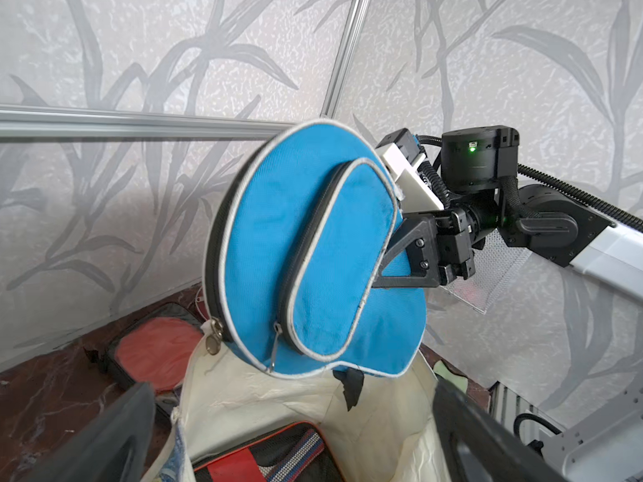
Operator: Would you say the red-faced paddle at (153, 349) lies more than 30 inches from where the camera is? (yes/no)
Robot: No
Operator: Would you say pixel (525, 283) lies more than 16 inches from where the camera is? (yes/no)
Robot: Yes
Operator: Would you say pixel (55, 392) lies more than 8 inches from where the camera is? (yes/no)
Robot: Yes
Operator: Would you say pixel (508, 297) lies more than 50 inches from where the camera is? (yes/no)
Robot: No
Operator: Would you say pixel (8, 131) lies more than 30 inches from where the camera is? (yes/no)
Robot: No
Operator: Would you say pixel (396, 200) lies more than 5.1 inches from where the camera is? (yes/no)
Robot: Yes
